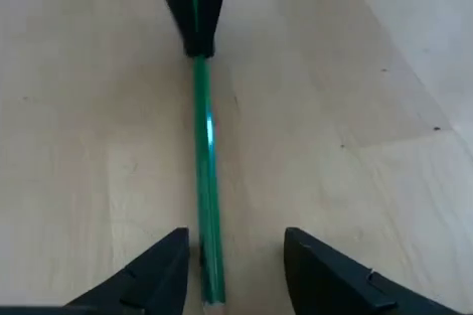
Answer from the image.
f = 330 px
Along the approach direction, how far must the gripper still advance to reach the green pencil at column 205, row 181, in cm? Just the number.
=> 1.5
The green pencil at column 205, row 181 is the target. How far do I shift sideways and vertically to align, in cm? Just the number. Count right and down as positive.
=> (-1.0, -1.6)
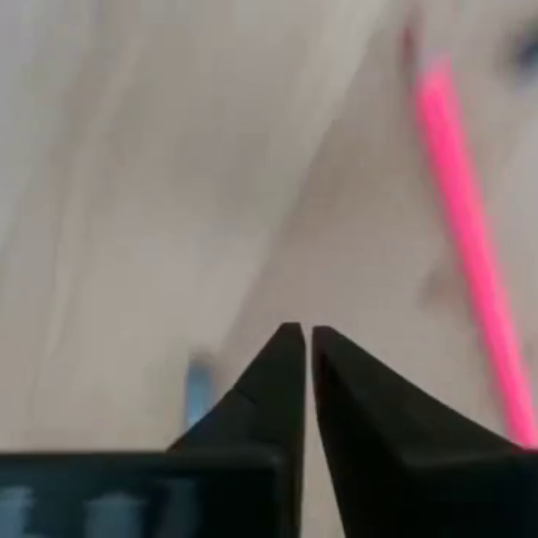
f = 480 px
Along the approach direction, how far must the gripper still advance to reach the pink pencil at column 472, row 247, in cm? Just the number.
=> 3.3
The pink pencil at column 472, row 247 is the target. How far do I shift sideways and vertically to align, in cm? Just the number. Count right and down as positive.
=> (5.0, -1.4)
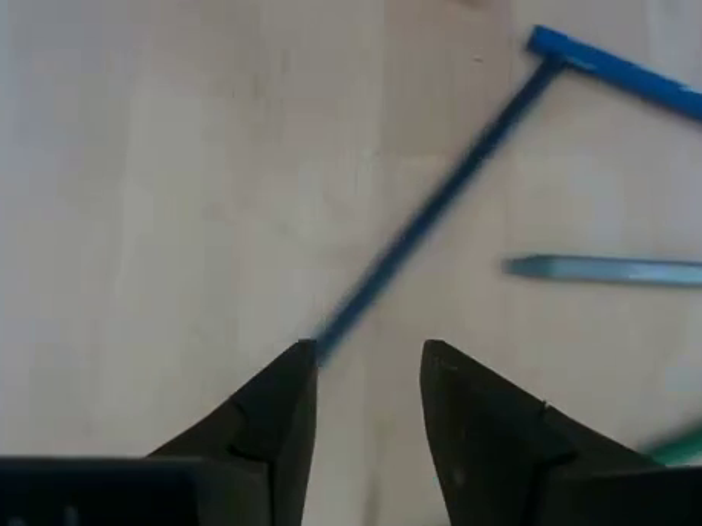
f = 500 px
Along the approach direction, how far must the gripper still advance to reach the long dark pencil at column 413, row 234, in cm? Just the number.
=> 7.1
The long dark pencil at column 413, row 234 is the target. How far do I shift sideways and vertically to align, in cm? Just the number. Use signs: + is right and down.
=> (2.0, -1.1)
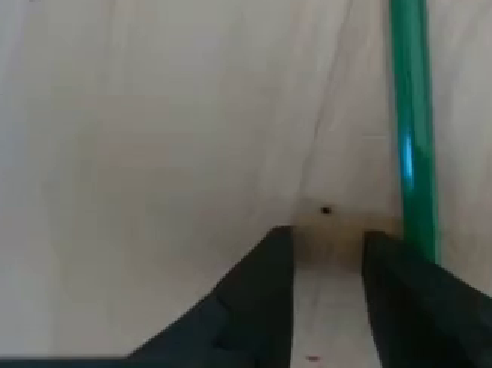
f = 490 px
The green pencil is the target. How far do I shift sideways and vertically to align, in cm? Just the number. Count right and down as positive.
=> (0.9, -4.0)
